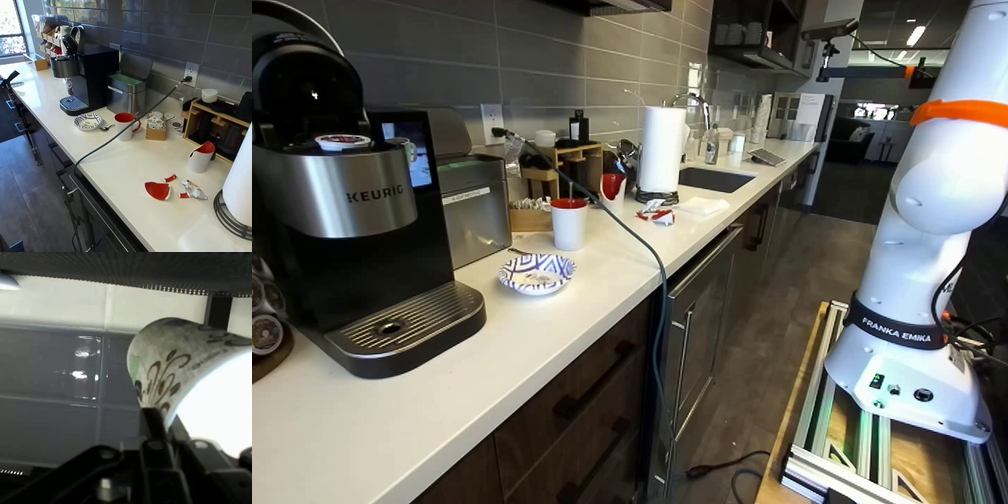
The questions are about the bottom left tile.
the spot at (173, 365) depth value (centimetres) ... 17.7
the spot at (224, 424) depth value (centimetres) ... 22.5
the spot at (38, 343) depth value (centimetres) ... 47.6
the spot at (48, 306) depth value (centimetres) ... 46.3
